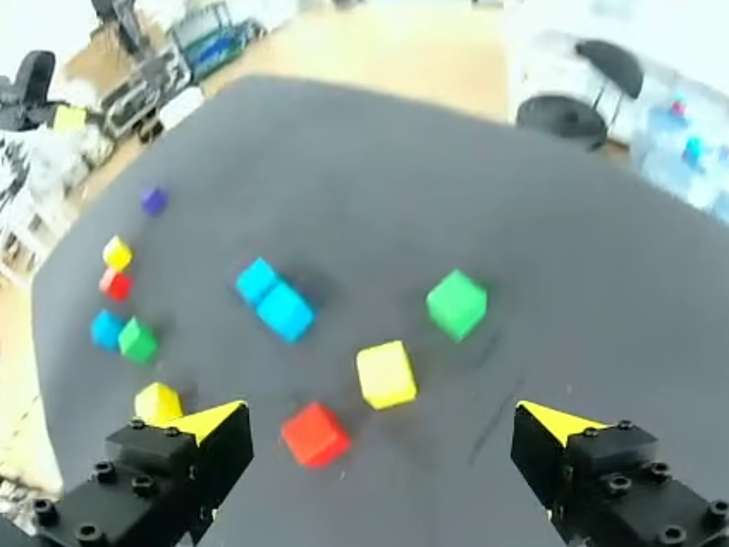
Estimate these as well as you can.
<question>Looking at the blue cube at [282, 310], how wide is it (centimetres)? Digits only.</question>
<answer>4.1</answer>
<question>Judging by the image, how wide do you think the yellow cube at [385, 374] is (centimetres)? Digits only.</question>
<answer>3.4</answer>
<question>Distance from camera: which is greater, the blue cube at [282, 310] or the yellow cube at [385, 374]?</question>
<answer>blue cube</answer>
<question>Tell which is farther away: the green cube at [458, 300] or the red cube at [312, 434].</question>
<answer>green cube</answer>
